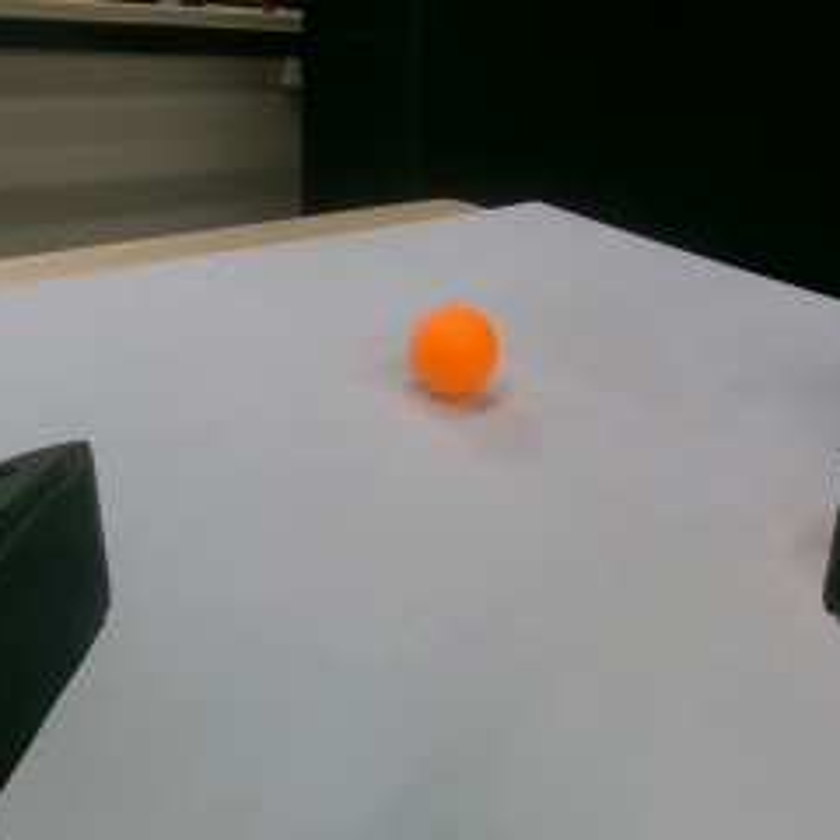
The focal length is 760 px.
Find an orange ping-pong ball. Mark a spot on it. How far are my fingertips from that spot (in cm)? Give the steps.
Where the fingertips would meet: at (453, 471), depth: about 11.4 cm
Orange ping-pong ball: at (453, 341), depth: about 32.7 cm
Ahead = object depth - fingertip depth = 32.7 - 11.4 = 21.3 cm
Right of the fingertips: about 1.8 cm
Down from the fingertips: about -4.2 cm
Total distance = sqrt(ahead^2 + right^2 + down^2) = sqrt(21.3^2 + 1.8^2 + (-4.2)^2) = 21.8 cm
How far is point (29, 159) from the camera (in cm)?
145.0
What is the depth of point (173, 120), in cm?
161.3
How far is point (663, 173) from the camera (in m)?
1.013
